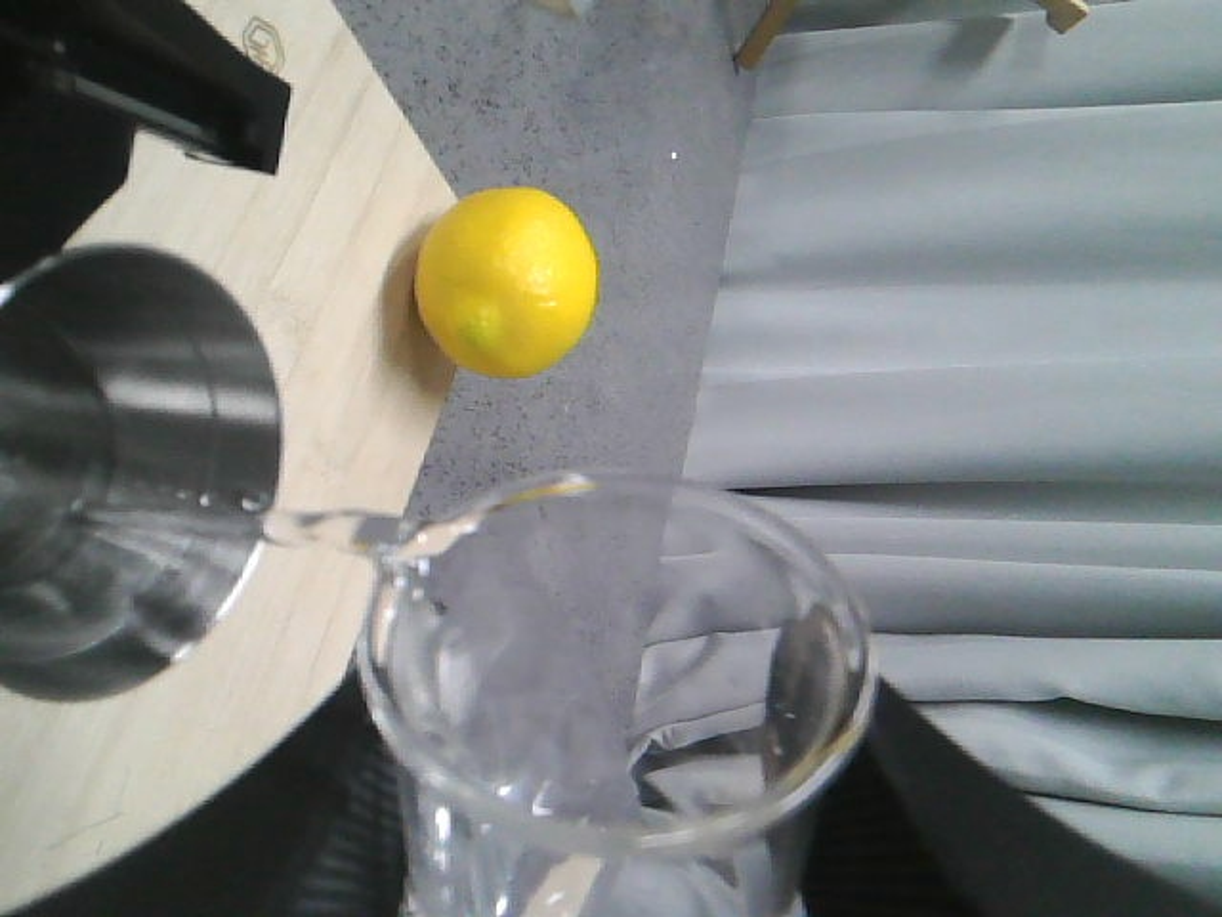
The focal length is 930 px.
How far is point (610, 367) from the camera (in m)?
0.569
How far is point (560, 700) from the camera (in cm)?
12.0
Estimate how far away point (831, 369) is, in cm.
71.1
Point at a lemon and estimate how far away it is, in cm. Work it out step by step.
Location: (506, 268)
Opposite edges: (505, 188), (505, 375)
Apparent size = 375 - 188 = 187 px
Actual size ≈ 6.7 cm
Distance from the camera = focal length * actual size / apparent size = 930 * 6.7 / 187 = 33.3 cm
